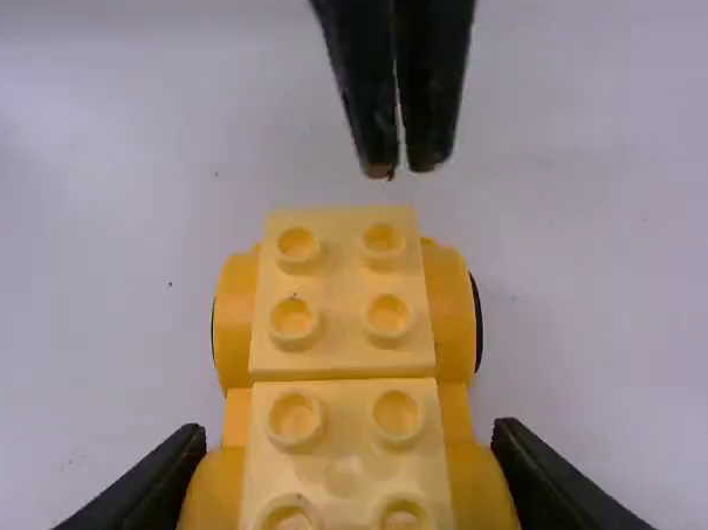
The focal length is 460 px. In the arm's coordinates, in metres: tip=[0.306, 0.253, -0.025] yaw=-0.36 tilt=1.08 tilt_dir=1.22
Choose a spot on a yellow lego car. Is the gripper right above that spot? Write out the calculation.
Yellow lego car: at (339, 294)
Spot straight below the gripper: (354, 448)
Error right in the image ≈ -0.003 m
Error up in the image ≈ 0.021 m
Image right, in the arm's axes = (cos(yaw), sin(yaw)) = (cos(-0.36), sin(-0.36)) = (0.936, -0.352)
Image up, in the arm's axes = (-sin(yaw), cos(yaw)) = (0.352, 0.936)
Move = error right * image right + error up * image up = -0.003 * (0.936, -0.352) + 0.021 * (0.352, 0.936) = (0.005, 0.021) m
New position = tip + move = (0.306, 0.253) + (0.005, 0.021) = (0.311, 0.274) m
Length of the move = sqrt(0.005^2 + 0.021^2) = 0.022 m
Lined up (within 0.02 m)? 0.022 >= 0.02, so no
